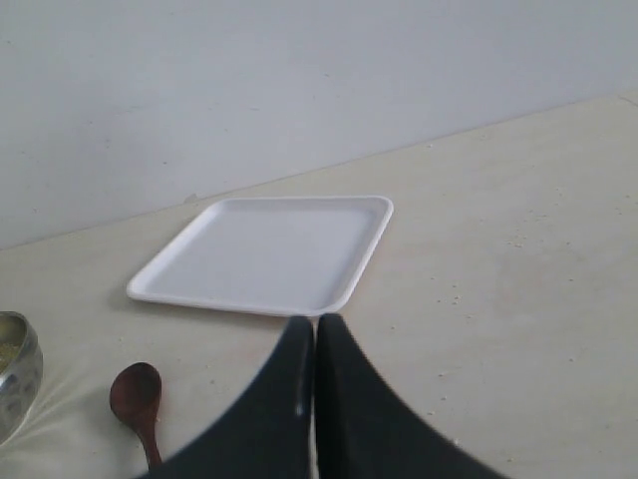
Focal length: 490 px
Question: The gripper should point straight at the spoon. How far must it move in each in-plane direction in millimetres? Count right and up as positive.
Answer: -140, -191

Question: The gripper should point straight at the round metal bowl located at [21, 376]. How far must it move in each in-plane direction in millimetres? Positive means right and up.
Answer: -232, -183

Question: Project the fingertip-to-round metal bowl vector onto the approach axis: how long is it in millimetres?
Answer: 227

